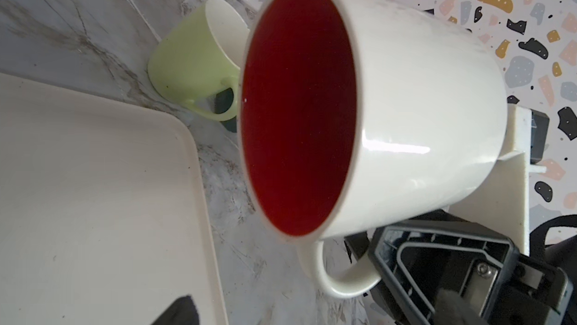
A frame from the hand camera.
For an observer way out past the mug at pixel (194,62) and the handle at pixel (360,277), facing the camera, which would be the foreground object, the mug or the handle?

the mug

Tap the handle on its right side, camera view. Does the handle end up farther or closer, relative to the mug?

closer

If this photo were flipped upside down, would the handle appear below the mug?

no

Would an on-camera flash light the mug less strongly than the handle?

yes

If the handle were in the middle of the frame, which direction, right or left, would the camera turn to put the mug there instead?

left

